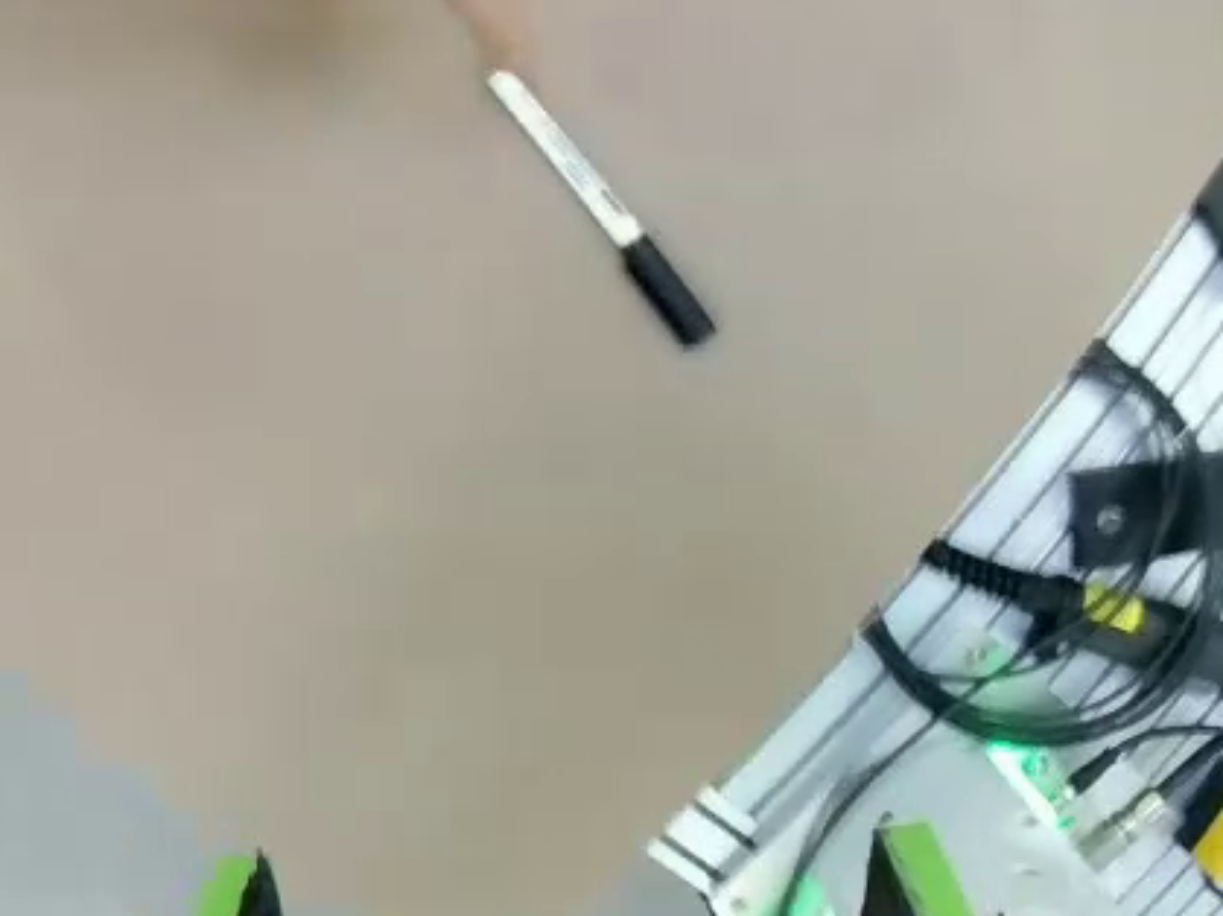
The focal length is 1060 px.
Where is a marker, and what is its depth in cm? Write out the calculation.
Position in the image: (649, 269)
Edges: (496, 70), (702, 339)
Size in the image = √((702 − 496)² + (339 − 70)²) = 339 px
True size ≈ 13.5 cm
Depth = focal length × true size / size in the image = 1060 × 13.5 / 339 = 42.2 cm
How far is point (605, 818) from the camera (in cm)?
46.6
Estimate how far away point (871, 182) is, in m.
0.397
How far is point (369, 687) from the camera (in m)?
0.454
